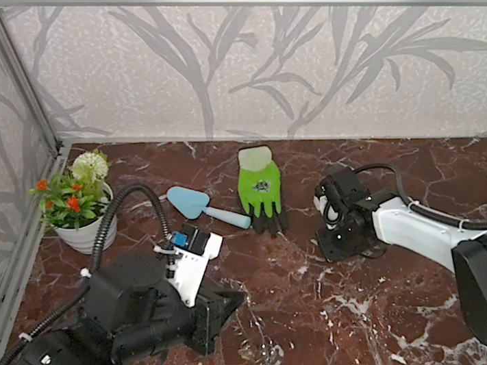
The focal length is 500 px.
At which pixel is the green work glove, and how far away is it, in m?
(259, 179), 1.146 m
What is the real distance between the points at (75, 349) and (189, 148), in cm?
76.8
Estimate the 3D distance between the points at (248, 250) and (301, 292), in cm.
14.4
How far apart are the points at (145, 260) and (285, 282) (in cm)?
49.6
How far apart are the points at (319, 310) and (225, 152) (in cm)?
45.8
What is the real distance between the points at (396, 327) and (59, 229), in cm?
64.9
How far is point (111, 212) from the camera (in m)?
0.506
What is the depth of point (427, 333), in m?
0.925
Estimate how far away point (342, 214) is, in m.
0.800
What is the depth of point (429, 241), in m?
0.654
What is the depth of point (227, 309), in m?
0.669
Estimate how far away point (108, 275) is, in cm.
50.0
